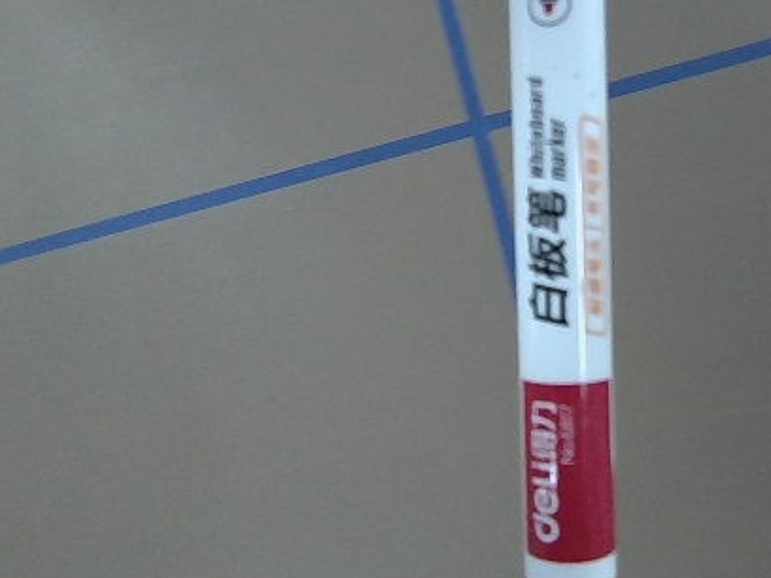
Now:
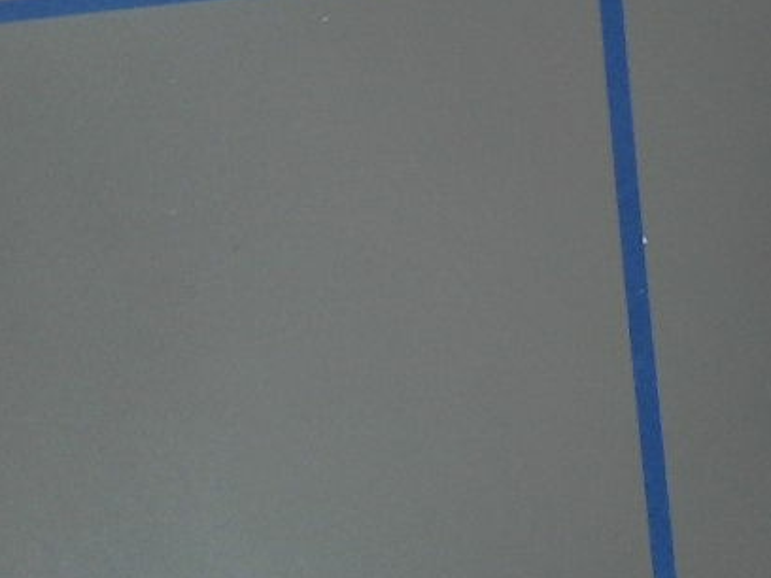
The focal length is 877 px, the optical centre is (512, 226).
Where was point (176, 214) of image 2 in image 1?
[226, 325]
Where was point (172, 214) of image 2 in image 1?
[224, 325]
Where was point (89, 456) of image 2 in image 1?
[161, 519]
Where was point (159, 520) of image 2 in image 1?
[212, 570]
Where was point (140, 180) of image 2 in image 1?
[202, 302]
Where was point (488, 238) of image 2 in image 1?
[454, 322]
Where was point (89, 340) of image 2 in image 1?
[164, 427]
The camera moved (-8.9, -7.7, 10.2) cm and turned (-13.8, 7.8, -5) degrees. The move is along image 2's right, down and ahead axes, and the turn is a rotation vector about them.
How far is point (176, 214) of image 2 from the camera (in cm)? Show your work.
In image 1: (226, 325)
Lens distortion: small
With the camera's turn undone = (226, 325) rotated by (13.8, -7.8, 5) degrees = (86, 80)
Parallax in y = 80 − 214 = -134 px
Pixels from centre = 80 − 226 = -146 px
Depth = (focal length × move down − pixels from centre × move ahead) / parallax = (877 × (-7.7) − (-146) × 10.2) / (-134) = (-6752.9 − (-1489.2)) / (-134) = -5263.7 / (-134) = 39.3 cm
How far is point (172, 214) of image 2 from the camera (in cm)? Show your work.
In image 1: (224, 325)
Lens distortion: small
With the camera's turn undone = (224, 325) rotated by (13.8, -7.8, 5) degrees = (84, 80)
Parallax in y = 80 − 214 = -134 px
Pixels from centre = 80 − 226 = -146 px
Depth = (focal length × move down − pixels from centre × move ahead) / parallax = (877 × (-7.7) − (-146) × 10.2) / (-134) = (-6752.9 − (-1489.2)) / (-134) = -5263.7 / (-134) = 39.3 cm
